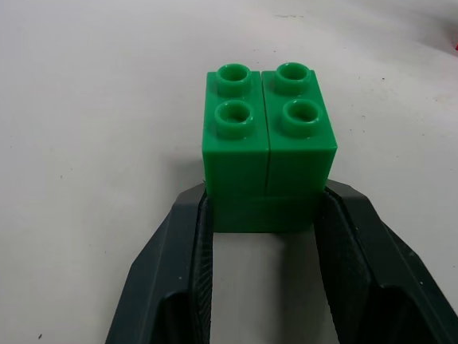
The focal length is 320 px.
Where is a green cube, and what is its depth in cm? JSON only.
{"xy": [264, 146], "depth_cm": 7.7}
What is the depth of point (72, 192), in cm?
10.8
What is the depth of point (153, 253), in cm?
7.0
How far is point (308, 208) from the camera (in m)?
0.09
